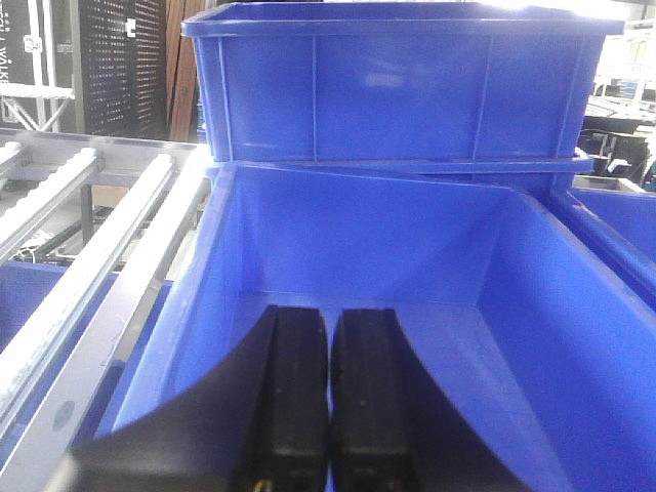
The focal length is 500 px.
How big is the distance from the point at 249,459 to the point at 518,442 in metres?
0.483

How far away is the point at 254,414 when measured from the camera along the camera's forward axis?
74 mm

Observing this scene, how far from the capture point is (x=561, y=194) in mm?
597

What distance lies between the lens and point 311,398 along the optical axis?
0.086 metres

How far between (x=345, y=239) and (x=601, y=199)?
1.006ft

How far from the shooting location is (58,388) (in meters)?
0.449

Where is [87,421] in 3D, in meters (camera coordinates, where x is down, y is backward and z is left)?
(0.165, -0.431, 0.190)

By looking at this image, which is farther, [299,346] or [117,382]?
[117,382]

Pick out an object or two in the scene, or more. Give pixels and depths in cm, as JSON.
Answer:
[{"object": "bin", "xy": [533, 309], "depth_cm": 52.1}]

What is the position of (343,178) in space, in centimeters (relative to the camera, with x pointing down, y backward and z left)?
(-5.2, -57.7, -3.3)

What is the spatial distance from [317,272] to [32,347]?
31.6 cm

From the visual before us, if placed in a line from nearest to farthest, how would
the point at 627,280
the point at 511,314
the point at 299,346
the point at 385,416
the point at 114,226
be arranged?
the point at 385,416 < the point at 299,346 < the point at 627,280 < the point at 511,314 < the point at 114,226

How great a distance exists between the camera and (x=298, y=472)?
0.245ft

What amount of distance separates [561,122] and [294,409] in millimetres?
597

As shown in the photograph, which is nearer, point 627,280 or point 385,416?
point 385,416

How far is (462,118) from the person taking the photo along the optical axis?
582 millimetres

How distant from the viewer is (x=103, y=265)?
68.1cm

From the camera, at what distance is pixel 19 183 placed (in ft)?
3.353
